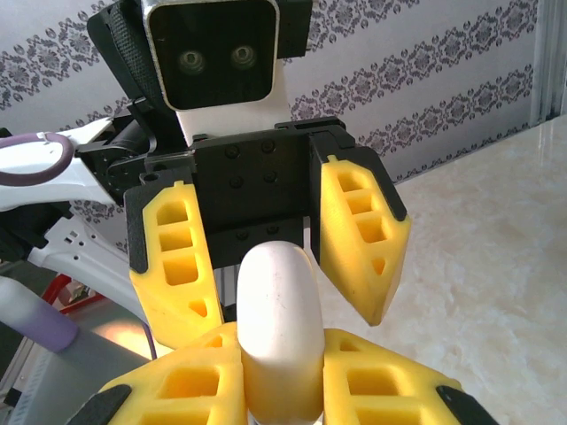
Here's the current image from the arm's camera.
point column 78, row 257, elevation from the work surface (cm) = 29.0
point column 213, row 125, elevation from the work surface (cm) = 42.7
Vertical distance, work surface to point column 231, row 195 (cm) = 39.9
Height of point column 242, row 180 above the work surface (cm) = 40.3
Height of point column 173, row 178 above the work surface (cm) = 42.4
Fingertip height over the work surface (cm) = 39.9
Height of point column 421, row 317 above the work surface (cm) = 0.0
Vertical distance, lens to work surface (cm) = 48.0
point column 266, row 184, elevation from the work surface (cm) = 39.6
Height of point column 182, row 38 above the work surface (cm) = 46.6
